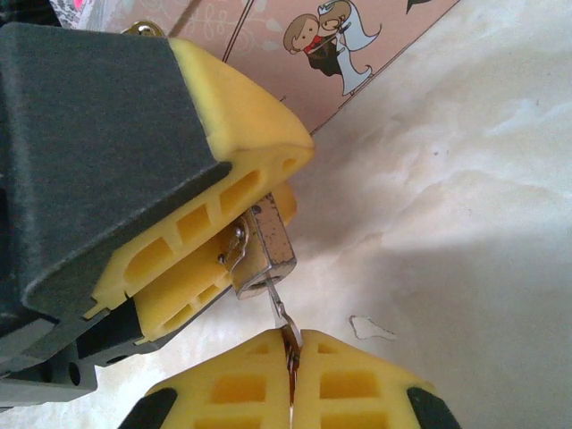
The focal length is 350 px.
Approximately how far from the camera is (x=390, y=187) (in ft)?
0.392

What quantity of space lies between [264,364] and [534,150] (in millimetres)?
86

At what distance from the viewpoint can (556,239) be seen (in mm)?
82

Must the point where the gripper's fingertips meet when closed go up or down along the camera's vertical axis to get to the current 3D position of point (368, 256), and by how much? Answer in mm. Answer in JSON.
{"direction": "up", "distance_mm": 22}

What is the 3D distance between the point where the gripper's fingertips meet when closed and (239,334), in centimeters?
6.2

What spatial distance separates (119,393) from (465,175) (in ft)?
0.734

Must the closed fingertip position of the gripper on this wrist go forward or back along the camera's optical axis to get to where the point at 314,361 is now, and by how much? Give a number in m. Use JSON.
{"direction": "back", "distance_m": 0.020}

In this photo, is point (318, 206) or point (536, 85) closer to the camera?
point (536, 85)

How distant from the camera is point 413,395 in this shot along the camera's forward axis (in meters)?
0.061

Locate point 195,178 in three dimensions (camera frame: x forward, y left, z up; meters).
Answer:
(0.062, 0.016, 0.007)

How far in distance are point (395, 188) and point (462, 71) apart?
0.043 m

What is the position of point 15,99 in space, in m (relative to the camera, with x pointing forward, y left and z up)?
(0.062, 0.048, 0.021)

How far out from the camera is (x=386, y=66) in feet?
0.451

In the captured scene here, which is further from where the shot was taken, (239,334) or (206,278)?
(239,334)

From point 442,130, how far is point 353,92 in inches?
1.79

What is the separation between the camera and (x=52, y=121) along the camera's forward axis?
62mm

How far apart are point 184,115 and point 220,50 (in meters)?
0.053

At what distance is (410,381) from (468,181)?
0.061 metres

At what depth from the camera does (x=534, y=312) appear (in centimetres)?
8.1

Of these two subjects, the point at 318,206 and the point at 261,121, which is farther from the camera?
the point at 318,206

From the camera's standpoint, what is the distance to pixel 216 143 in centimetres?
6.6

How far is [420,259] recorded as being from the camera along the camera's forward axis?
10.4 centimetres

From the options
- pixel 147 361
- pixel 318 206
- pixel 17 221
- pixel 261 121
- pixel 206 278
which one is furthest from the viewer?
pixel 147 361

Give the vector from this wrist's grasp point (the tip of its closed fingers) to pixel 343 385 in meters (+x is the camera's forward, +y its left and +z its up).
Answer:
(-0.022, -0.011, 0.001)

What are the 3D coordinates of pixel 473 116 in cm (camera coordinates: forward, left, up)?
(10.6, -5.7, 3.1)

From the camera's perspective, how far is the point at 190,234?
75 mm

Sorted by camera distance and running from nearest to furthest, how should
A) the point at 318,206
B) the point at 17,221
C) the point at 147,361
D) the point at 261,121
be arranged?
the point at 17,221 < the point at 261,121 < the point at 318,206 < the point at 147,361
